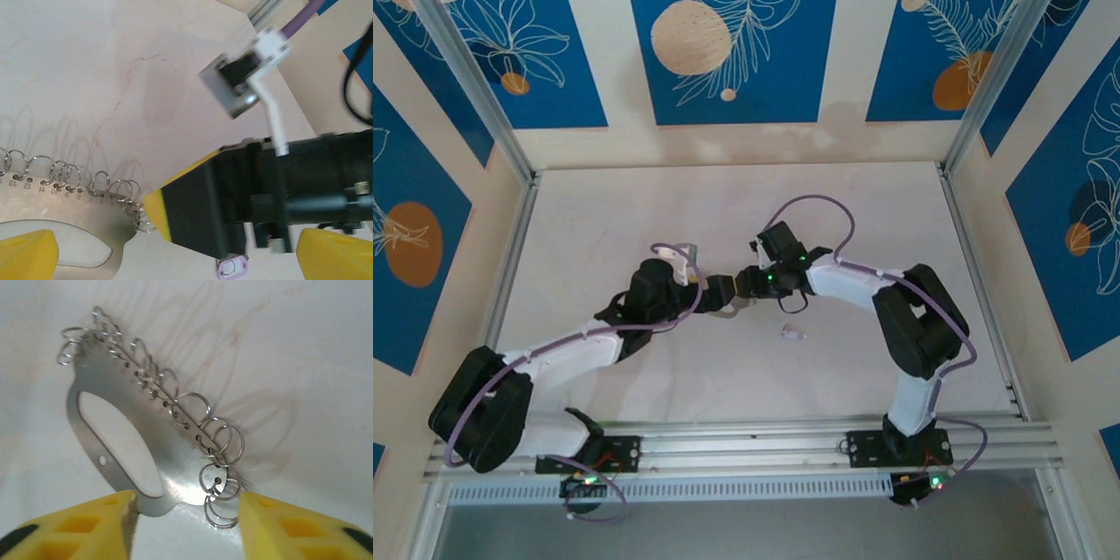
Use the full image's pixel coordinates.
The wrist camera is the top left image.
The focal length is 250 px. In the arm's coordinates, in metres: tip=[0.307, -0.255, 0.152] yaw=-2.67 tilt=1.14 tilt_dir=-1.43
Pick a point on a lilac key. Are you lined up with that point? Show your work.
Lilac key: pixel (234, 268)
Spot straight below the gripper: (75, 277)
Gap right in the picture ≈ 0.170 m
Gap up in the picture ≈ 0.019 m
Picture right, in the arm's axes = (cos(yaw), sin(yaw)) = (cos(-2.67), sin(-2.67)) = (-0.891, -0.454)
Picture up, in the arm's axes = (-sin(yaw), cos(yaw)) = (0.454, -0.891)
Move = gap right × picture right + gap up × picture up = 0.170 × (-0.891, -0.454) + 0.019 × (0.454, -0.891) = (-0.143, -0.094) m
New position = tip + move = (0.307, -0.255) + (-0.143, -0.094) = (0.164, -0.349) m
Distance to move = √((-0.143)² + (-0.094)²) = 0.171 m
Lined up (within 0.02 m)? 0.171 ≥ 0.02, so no
